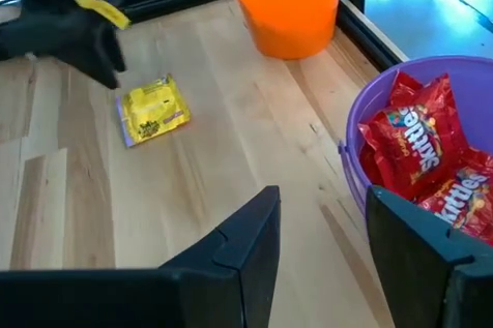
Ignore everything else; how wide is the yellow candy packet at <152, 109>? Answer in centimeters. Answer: Approximately 7.2 centimeters.
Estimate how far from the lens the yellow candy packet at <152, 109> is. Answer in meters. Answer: Approximately 0.382 meters.
